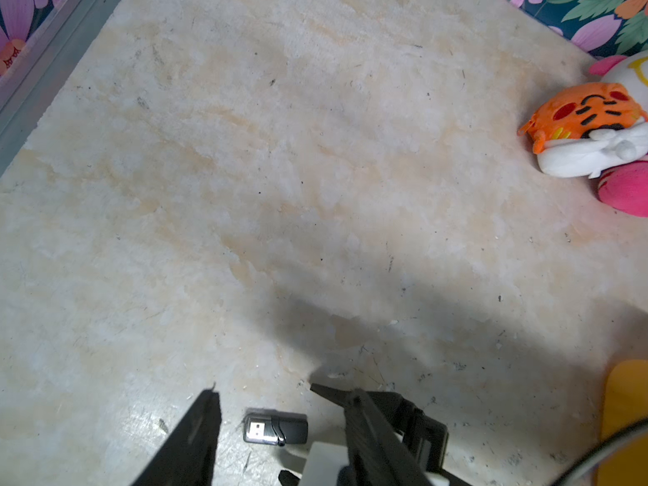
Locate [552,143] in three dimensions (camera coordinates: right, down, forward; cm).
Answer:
(24.9, -10.3, 34.5)

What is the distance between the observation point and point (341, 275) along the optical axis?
0.275 metres

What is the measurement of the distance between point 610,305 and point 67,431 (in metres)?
0.555

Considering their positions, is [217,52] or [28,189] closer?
[28,189]

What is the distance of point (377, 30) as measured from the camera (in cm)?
33.9

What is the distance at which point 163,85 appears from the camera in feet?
0.827

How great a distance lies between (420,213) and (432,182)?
1.53 inches

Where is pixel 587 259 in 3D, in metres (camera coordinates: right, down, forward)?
(0.305, 0.018, 0.372)

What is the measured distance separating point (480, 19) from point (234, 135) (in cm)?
35.7

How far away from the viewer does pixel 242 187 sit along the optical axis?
0.259m

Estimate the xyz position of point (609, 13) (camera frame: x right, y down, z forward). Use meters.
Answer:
(0.360, -0.275, 0.410)

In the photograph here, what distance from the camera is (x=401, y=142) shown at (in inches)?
12.67

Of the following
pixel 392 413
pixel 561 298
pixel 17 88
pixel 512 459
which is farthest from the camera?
pixel 561 298

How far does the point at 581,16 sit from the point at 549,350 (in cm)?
40.8

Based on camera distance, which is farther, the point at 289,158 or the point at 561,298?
the point at 561,298

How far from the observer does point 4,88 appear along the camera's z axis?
214 millimetres

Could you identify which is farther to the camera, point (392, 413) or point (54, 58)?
point (54, 58)

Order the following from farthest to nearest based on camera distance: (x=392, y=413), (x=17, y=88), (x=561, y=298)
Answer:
(x=561, y=298) → (x=17, y=88) → (x=392, y=413)

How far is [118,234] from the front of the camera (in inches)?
8.62

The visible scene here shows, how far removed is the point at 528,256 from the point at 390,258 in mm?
170

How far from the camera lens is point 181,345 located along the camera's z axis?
0.726 feet

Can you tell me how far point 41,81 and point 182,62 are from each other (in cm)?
12.5

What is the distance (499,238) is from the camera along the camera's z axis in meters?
0.339
